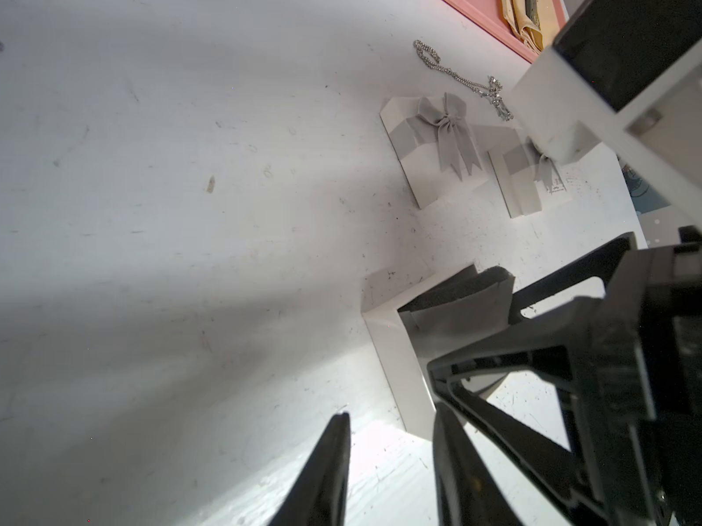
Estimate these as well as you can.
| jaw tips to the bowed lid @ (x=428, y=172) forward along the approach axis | 14.8 centimeters |
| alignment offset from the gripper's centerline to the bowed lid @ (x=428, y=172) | right 2.6 centimeters / up 4.4 centimeters |
